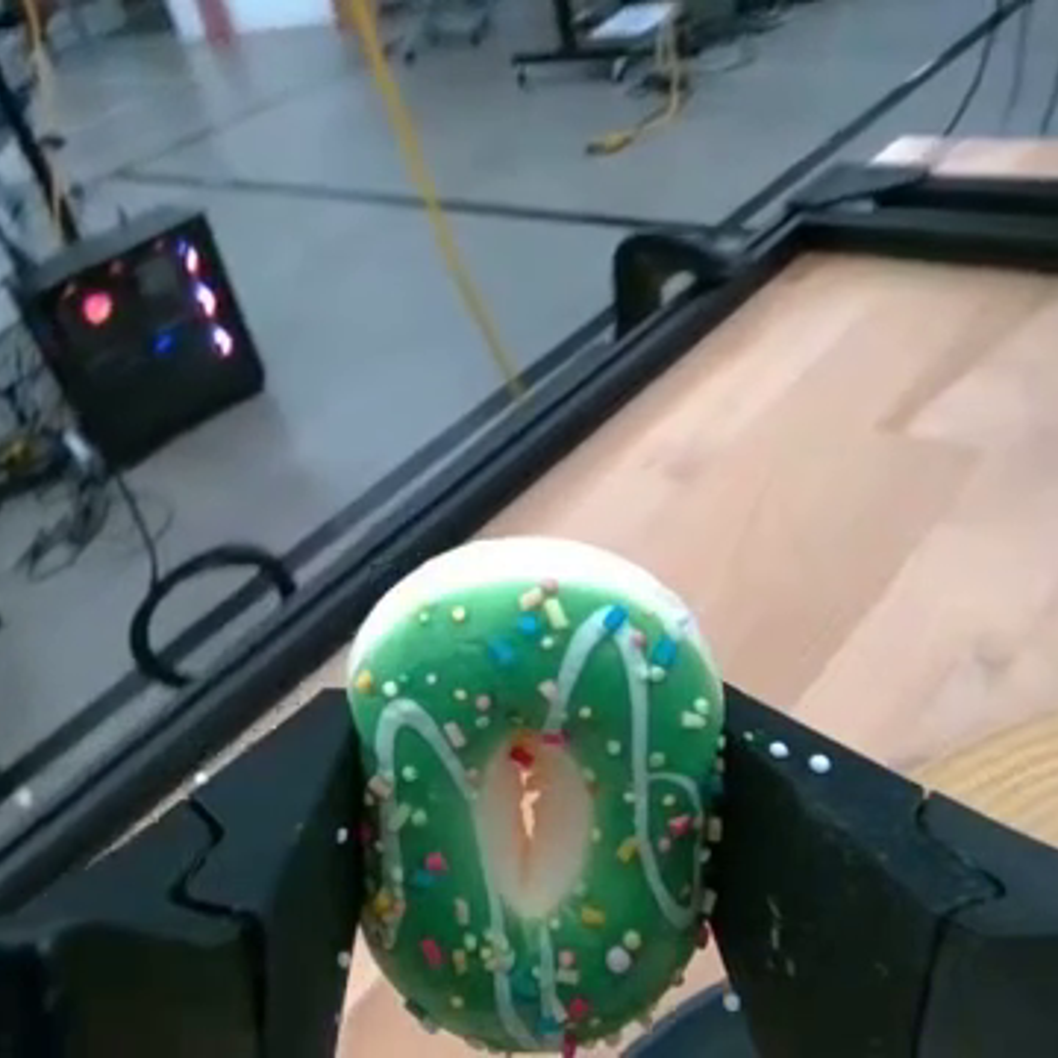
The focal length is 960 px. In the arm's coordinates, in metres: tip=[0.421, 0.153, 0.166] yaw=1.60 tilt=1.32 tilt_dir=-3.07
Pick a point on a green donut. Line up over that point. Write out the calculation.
Green donut: at (530, 674)
Where the gripper would land: (512, 704)
Gap right in the image: about 0.004 m
Gap up in the image: about -0.016 m (as if seen from straight overhead; perspective puts the point's pixel above the landing spot)
Image right, in the arm's axes = (cos(yaw), sin(yaw)) = (cos(1.60), sin(1.60)) = (-0.029, 1.000)
Image up, in the arm's axes = (-sin(yaw), cos(yaw)) = (-1.000, -0.029)
Move = gap right * image right + gap up * image up = 0.004 * (-0.029, 1.000) + (-0.016) * (-1.000, -0.029) = (0.016, 0.004) m
Target = tip + move = (0.421, 0.153) + (0.016, 0.004) = (0.437, 0.157) m
Distance to move = sqrt(0.016^2 + 0.004^2) = 0.016 m
Already lined up (within 0.02 m)? 0.016 < 0.02, so yes
